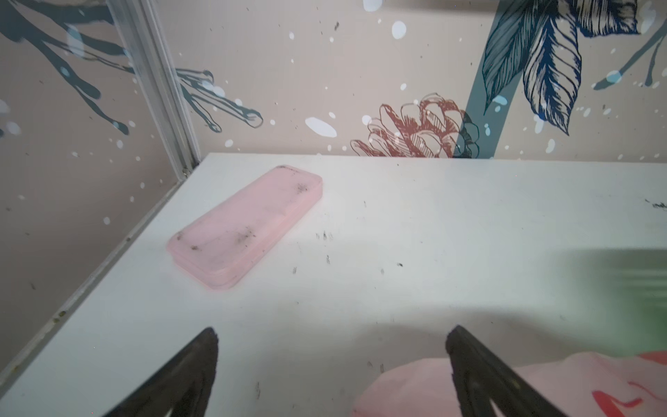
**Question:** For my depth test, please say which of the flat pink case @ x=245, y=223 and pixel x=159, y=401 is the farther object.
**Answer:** The flat pink case @ x=245, y=223

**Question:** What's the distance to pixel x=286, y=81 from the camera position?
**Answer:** 0.42 meters

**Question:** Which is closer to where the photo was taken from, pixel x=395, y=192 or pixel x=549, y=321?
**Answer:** Pixel x=549, y=321

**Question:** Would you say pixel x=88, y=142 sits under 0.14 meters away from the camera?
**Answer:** No

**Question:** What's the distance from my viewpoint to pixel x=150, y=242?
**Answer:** 0.29 meters

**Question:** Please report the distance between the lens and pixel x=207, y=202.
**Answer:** 0.35 meters

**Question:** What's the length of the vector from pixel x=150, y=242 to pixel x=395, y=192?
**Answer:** 0.35 meters

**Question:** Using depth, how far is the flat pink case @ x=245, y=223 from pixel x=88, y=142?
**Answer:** 0.24 meters

